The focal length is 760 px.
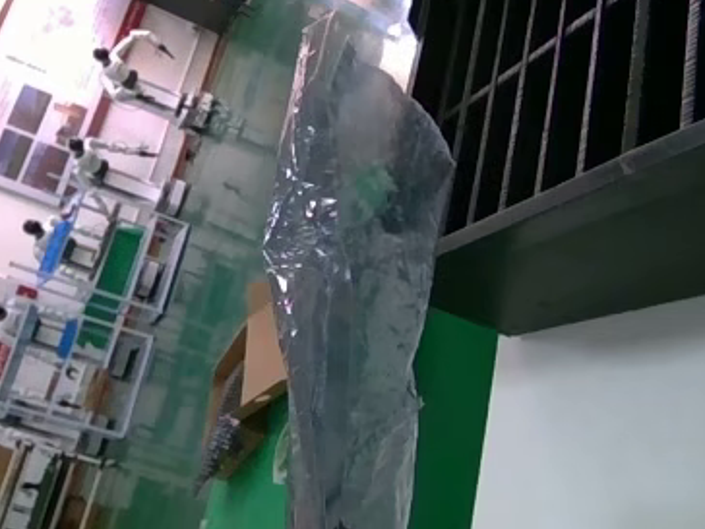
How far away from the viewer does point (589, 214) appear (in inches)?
17.19

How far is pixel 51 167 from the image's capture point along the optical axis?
7.528 m

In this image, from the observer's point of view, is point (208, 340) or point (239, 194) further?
point (239, 194)

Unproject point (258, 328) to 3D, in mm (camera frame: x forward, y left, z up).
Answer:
(1303, 163, -109)

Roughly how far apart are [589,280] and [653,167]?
163mm

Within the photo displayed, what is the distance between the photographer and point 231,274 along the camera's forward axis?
5167mm

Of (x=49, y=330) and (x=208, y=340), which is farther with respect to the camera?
(x=49, y=330)

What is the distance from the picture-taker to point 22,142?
7.453 meters

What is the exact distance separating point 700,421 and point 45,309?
661.5 centimetres

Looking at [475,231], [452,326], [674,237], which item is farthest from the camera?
[452,326]

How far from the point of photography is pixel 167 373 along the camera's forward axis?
5.874 meters

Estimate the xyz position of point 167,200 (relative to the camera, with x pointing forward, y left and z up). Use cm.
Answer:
(747.5, 185.1, 63.9)

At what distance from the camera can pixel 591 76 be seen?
490 millimetres

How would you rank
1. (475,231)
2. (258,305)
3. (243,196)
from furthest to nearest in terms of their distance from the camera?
(243,196), (258,305), (475,231)

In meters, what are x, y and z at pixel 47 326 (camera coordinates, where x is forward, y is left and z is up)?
(6.481, 2.676, -0.545)

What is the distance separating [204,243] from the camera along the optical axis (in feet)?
20.789

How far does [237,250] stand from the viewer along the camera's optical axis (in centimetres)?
520.8

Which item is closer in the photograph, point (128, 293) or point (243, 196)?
point (243, 196)

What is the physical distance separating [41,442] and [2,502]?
0.534 m

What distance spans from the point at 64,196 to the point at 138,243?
1364 mm

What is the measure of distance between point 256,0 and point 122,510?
521.2cm

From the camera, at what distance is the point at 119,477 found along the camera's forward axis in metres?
6.149

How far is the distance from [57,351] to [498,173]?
6.354 meters
